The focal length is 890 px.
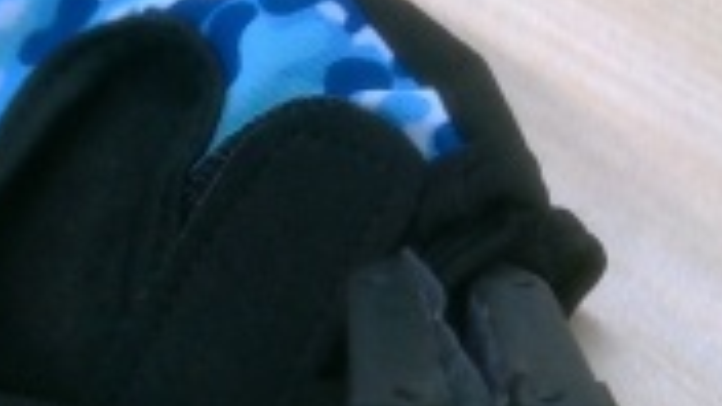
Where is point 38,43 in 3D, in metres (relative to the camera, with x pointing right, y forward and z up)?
(-0.038, 0.107, 0.019)

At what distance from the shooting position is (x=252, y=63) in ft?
0.318

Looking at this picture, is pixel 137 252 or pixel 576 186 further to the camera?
pixel 576 186

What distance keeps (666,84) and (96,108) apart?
8.6cm

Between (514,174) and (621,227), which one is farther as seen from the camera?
(621,227)

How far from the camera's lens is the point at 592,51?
0.145 meters

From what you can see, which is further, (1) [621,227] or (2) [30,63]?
(1) [621,227]

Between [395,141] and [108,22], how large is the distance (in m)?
0.035

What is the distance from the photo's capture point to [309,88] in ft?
0.317

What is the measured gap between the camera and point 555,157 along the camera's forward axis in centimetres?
13.8

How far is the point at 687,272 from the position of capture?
124mm

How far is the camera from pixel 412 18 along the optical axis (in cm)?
10.2

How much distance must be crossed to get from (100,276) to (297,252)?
21 millimetres

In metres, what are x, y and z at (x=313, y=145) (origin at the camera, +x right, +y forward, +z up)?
(-0.005, 0.093, 0.006)

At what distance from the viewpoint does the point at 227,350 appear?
3.51 inches

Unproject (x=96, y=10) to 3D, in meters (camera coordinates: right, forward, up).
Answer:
(-0.032, 0.109, 0.023)

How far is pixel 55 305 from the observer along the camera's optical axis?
3.68 inches

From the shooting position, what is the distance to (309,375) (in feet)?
0.290

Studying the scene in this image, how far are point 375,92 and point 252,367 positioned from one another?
0.032 meters

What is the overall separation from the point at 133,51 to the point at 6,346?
0.035 m

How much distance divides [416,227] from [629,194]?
5.1 cm
